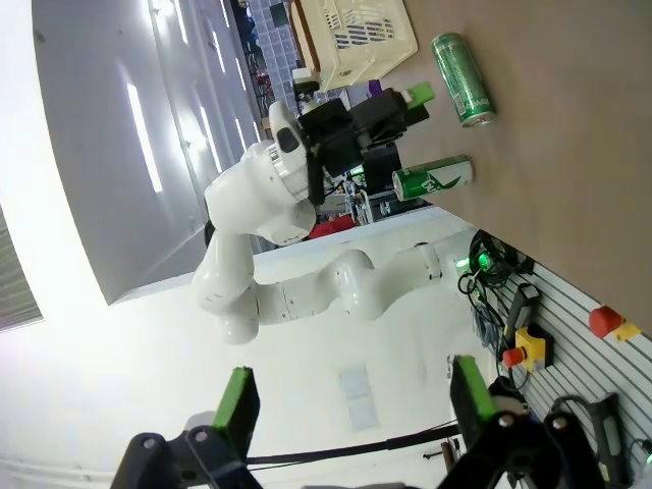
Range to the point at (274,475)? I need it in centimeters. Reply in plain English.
Seen from the camera, the point at (274,475) lies at a depth of 205.7 centimeters.
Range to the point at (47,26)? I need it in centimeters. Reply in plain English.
Seen from the camera, the point at (47,26) lies at a depth of 149.6 centimeters.
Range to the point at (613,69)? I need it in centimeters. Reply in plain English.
Seen from the camera, the point at (613,69) lies at a depth of 20.7 centimeters.
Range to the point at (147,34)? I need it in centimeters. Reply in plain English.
Seen from the camera, the point at (147,34) lies at a depth of 290.5 centimeters.
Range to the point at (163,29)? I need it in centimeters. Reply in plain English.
Seen from the camera, the point at (163,29) lies at a depth of 321.3 centimeters.
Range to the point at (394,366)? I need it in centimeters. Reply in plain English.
Seen from the camera, the point at (394,366) lies at a depth of 200.6 centimeters.
